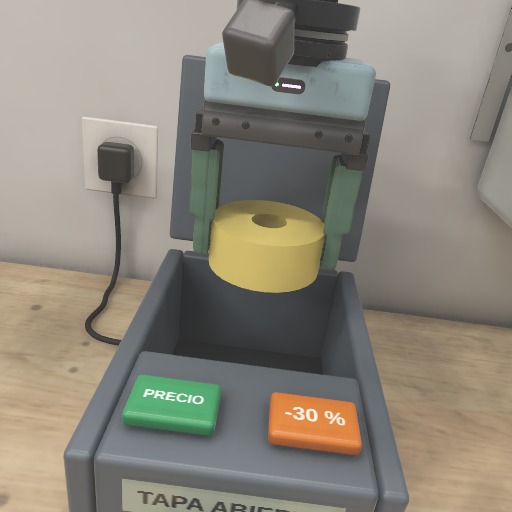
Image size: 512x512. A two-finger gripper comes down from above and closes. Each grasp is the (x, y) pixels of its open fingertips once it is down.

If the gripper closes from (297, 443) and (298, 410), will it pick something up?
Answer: No

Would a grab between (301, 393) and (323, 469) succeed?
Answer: Yes

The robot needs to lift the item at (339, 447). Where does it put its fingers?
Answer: [[309, 392], [315, 469]]

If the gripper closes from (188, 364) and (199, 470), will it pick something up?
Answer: Yes

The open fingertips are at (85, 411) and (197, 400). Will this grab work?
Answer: No

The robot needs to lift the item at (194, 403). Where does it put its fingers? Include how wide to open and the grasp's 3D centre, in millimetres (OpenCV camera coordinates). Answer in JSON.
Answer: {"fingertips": [[163, 449], [183, 375]], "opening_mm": 54, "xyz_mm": [-44, 83, 258]}

